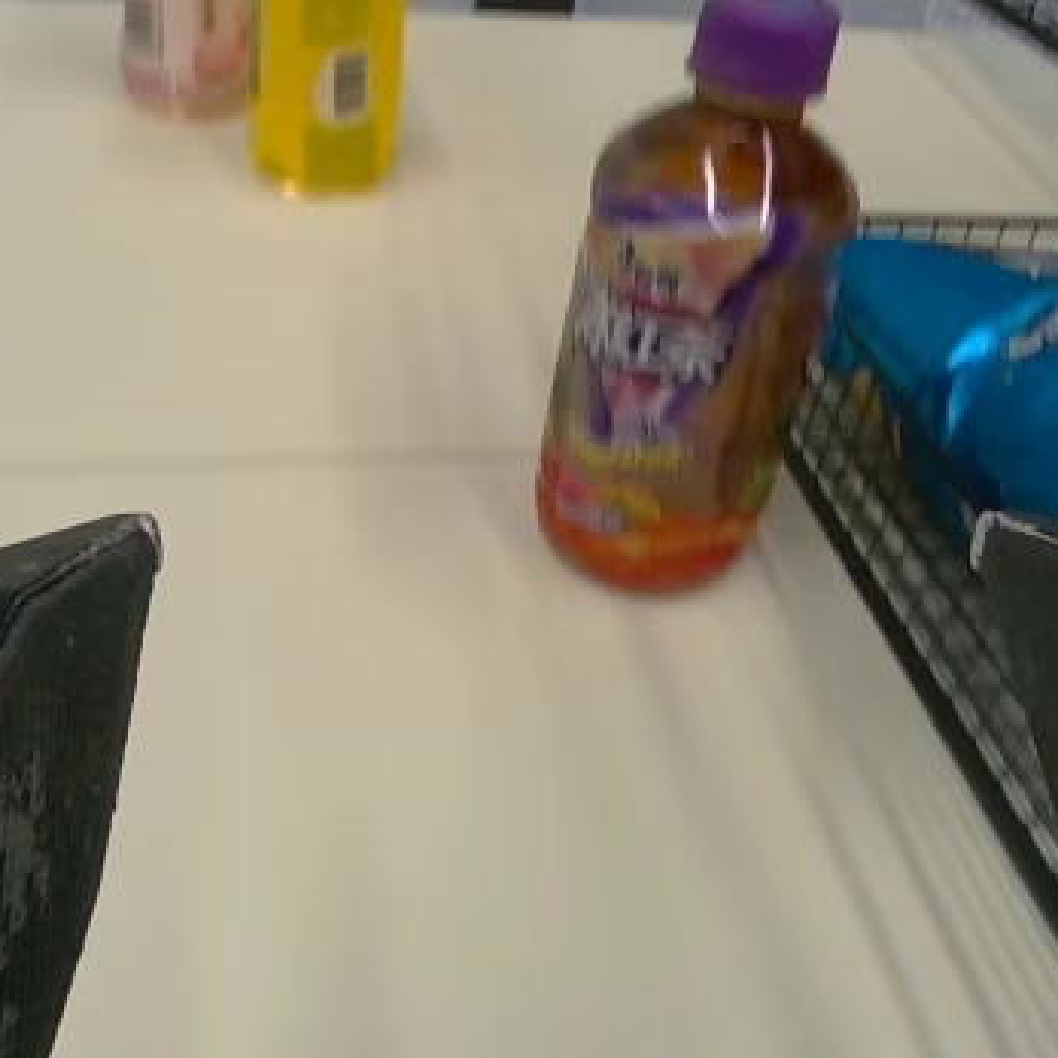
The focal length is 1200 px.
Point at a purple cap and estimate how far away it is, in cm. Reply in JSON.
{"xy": [764, 38], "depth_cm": 24.6}
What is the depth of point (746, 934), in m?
0.251
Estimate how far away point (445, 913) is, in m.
0.248
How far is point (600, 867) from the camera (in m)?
0.260
